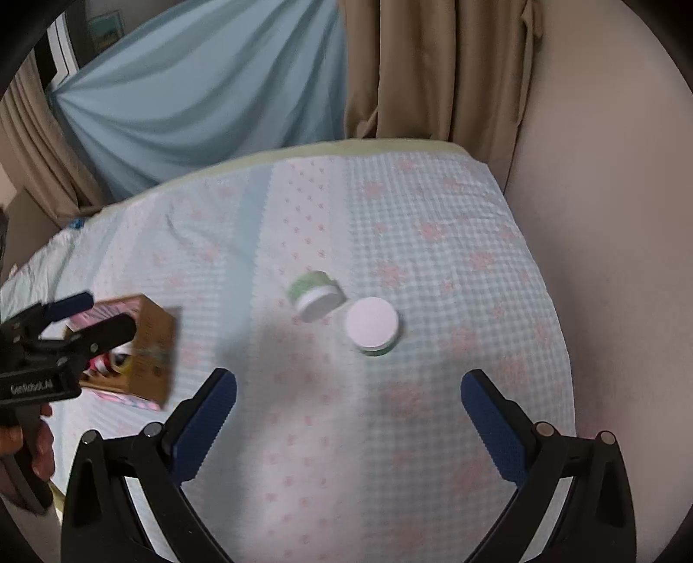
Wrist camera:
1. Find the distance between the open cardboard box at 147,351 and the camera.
32.0 centimeters
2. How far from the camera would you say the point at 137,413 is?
32.2 centimeters
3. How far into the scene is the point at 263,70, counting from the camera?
59.4 centimeters
